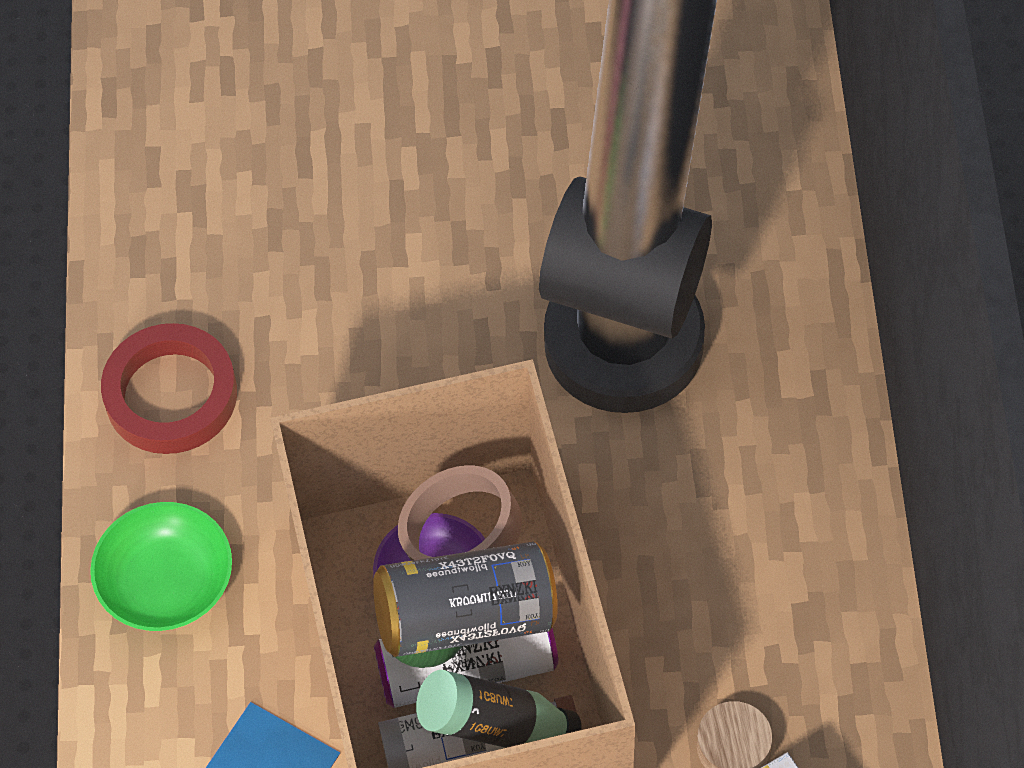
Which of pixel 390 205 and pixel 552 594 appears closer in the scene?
pixel 552 594

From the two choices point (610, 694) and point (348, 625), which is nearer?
point (610, 694)

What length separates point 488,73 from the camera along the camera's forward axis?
2.32 meters

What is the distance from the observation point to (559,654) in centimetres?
205.6

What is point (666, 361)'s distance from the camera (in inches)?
84.28

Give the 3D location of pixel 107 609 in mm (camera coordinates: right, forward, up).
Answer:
(-313, 2059, -174)

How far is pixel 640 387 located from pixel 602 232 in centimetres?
17.2

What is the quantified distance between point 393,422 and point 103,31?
55.4 centimetres

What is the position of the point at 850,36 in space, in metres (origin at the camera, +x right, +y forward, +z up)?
(0.284, 2.235, 0.292)

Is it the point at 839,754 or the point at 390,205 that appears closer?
the point at 839,754

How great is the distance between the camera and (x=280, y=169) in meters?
2.28

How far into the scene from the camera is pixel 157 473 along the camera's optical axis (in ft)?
7.03

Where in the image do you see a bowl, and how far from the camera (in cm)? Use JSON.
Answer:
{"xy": [161, 566], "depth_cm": 209.9}

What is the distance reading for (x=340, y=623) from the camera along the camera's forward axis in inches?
81.62

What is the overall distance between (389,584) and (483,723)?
0.396ft

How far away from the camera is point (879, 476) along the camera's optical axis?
212.6 centimetres

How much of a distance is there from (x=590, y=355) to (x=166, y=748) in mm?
458

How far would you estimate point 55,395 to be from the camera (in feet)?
10.60
